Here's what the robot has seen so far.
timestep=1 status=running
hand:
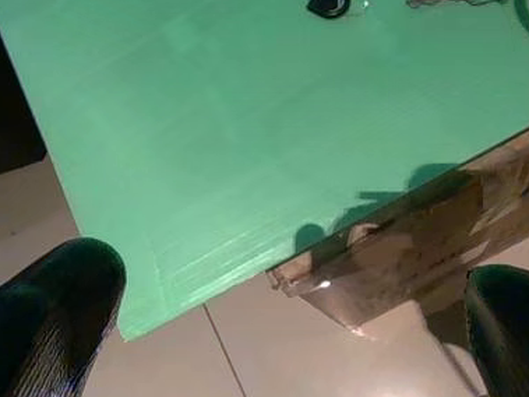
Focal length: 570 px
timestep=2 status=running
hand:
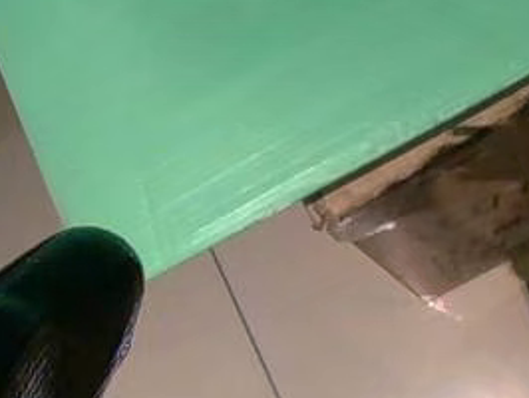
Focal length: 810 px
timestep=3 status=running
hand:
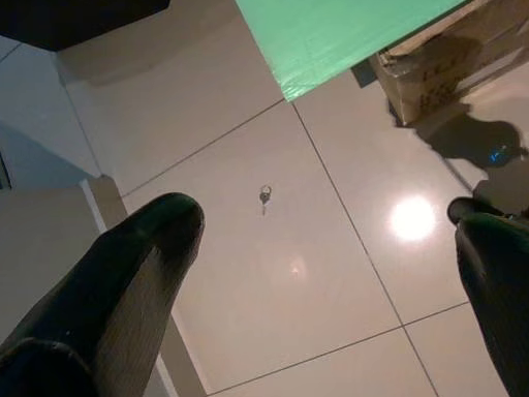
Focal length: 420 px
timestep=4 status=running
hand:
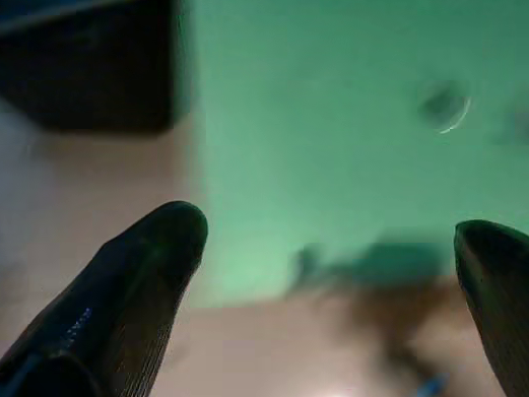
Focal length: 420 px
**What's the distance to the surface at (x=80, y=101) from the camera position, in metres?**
Around 0.852 m.

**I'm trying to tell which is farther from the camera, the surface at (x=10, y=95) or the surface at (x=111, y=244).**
The surface at (x=10, y=95) is the farther one.

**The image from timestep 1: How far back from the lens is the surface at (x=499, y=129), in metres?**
Approximately 0.293 m.

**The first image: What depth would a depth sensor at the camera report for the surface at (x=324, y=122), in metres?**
The camera is 0.312 m from the surface at (x=324, y=122).

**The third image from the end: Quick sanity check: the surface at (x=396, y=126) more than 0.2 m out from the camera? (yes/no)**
yes

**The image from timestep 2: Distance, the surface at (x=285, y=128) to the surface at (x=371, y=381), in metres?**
roughly 0.533 m

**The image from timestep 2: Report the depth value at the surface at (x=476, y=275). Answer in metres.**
That's 0.744 m.

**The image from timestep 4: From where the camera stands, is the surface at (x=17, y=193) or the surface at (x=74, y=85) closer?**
The surface at (x=74, y=85) is the nearer one.

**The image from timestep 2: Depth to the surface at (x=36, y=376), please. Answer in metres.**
Estimated at 0.075 m.

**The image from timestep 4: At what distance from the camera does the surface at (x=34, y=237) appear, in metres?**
Close to 0.905 m.

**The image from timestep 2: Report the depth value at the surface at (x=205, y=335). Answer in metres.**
Depth: 0.832 m.

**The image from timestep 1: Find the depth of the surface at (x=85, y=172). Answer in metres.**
Estimated at 0.332 m.

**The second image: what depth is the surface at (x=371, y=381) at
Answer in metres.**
Roughly 0.782 m from the viewpoint.

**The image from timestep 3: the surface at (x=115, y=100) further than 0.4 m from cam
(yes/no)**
yes

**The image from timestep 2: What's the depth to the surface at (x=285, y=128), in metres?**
That's 0.300 m.

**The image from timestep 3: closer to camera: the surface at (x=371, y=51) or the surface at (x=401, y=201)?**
It looks like the surface at (x=371, y=51) is nearer.

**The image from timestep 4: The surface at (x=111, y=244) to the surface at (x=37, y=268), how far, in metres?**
Approximately 0.931 m.

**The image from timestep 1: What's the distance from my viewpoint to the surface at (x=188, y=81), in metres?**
The surface at (x=188, y=81) sits about 0.334 m away.

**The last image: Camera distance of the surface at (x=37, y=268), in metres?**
Around 0.884 m.

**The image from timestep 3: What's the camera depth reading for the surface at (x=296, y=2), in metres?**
Roughly 0.326 m.

